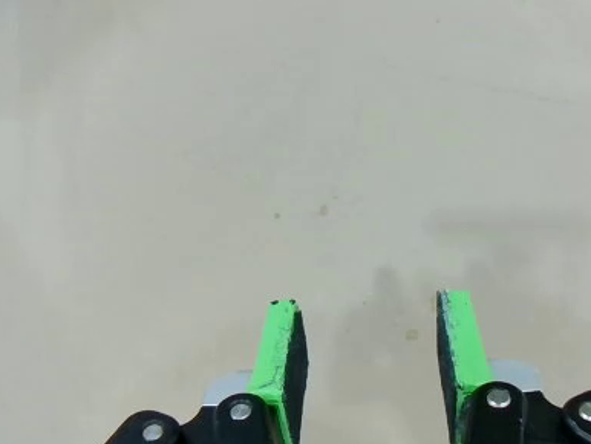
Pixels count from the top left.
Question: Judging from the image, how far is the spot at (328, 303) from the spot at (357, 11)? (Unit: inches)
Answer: About 6.4 inches.

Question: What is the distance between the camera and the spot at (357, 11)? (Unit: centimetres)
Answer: It's about 29.6 centimetres away.

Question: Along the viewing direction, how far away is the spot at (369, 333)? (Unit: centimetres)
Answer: The camera is 28.8 centimetres from the spot at (369, 333).

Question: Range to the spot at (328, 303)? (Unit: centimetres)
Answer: Close to 29.5 centimetres.

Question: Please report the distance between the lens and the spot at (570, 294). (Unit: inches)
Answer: Close to 10.3 inches.

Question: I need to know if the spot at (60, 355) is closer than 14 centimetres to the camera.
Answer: No

